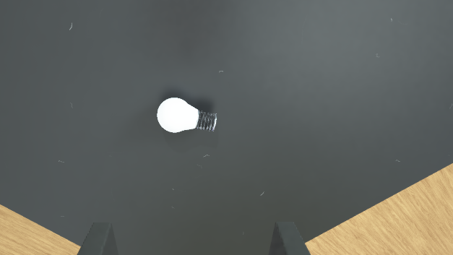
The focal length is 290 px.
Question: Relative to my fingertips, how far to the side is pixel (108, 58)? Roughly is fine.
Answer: With respect to the gripper tips, the lateral displacement of pixel (108, 58) is 7 cm left.

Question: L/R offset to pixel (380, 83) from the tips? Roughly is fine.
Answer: For the fingers to line up with pixel (380, 83), the hand should shift 17 cm right.

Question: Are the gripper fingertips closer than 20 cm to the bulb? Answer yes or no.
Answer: Yes

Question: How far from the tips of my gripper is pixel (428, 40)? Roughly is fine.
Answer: Right now, pixel (428, 40) is 26 cm from the gripper tips.

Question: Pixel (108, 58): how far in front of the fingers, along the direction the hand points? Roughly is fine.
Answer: Looking down the gripper's axis, the fingertips are behind pixel (108, 58) by 16 cm.

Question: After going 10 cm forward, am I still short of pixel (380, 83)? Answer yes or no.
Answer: Yes

